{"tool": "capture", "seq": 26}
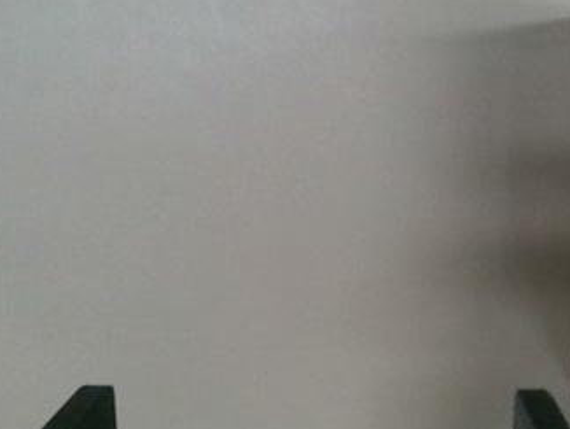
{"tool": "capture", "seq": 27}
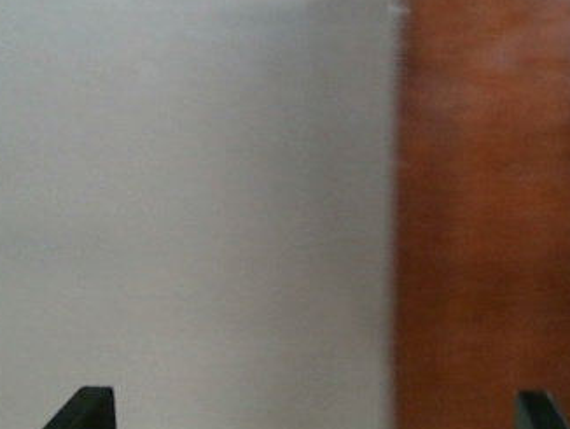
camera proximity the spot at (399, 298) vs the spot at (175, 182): The spot at (399, 298).
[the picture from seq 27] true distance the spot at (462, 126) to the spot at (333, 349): 12.8 inches.
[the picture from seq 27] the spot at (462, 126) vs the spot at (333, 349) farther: The spot at (333, 349).
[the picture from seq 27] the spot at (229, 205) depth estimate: 24.2 inches.
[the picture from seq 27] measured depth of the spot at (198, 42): 23.0 inches.
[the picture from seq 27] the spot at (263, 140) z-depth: 23.4 inches.
